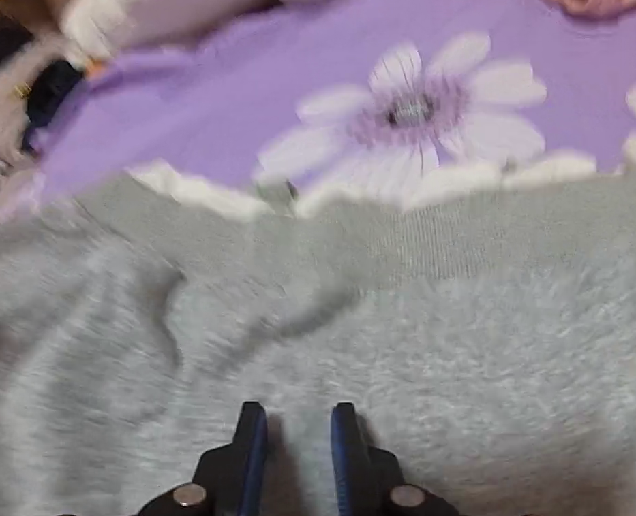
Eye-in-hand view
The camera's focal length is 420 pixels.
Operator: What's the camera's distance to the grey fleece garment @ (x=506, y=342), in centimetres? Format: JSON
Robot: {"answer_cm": 14.0}
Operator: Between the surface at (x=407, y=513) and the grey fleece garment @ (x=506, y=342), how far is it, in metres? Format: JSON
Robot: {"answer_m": 0.090}
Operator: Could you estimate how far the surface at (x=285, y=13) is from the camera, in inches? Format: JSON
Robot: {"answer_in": 18.1}
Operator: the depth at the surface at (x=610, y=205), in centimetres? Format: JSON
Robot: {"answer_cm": 15.7}
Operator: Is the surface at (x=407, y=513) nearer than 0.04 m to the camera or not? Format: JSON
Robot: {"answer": false}
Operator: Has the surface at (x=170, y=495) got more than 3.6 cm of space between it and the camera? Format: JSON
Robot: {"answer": true}
